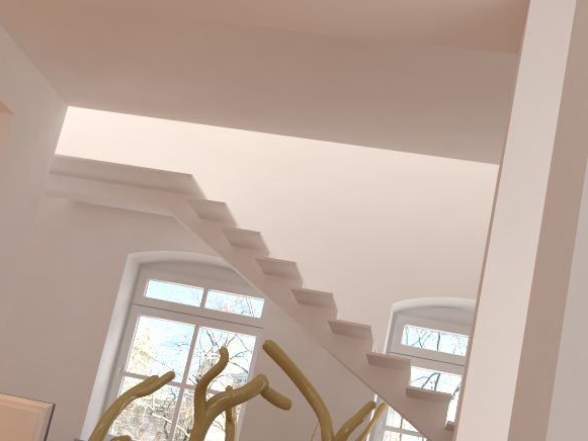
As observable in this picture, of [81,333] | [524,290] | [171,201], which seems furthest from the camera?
[81,333]

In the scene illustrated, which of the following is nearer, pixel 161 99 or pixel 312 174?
pixel 161 99

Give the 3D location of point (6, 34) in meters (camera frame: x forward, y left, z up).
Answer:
(5.80, 1.86, 1.20)

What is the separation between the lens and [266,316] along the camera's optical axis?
7338 mm

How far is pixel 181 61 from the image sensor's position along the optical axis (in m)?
5.68

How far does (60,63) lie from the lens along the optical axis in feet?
20.0

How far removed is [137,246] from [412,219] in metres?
2.34

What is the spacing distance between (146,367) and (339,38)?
5474 mm

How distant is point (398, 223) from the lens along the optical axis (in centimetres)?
745

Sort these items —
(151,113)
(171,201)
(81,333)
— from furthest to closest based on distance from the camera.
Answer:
(81,333) → (171,201) → (151,113)

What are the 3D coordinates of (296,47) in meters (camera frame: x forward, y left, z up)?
(5.20, -0.01, 0.99)

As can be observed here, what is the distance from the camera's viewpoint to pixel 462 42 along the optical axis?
401 cm

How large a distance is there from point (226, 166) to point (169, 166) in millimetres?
510

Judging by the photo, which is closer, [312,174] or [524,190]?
[524,190]

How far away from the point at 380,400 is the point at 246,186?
2125mm

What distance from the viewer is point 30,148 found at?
632 cm

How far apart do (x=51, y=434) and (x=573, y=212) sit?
7082 mm

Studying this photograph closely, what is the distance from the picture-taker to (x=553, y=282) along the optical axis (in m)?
0.83

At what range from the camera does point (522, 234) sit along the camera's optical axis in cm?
324

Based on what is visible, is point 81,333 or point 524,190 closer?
point 524,190

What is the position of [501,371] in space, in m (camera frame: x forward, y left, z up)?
(3.09, -0.71, -0.52)

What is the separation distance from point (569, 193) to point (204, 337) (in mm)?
8863

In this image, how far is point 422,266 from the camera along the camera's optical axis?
7.30 m
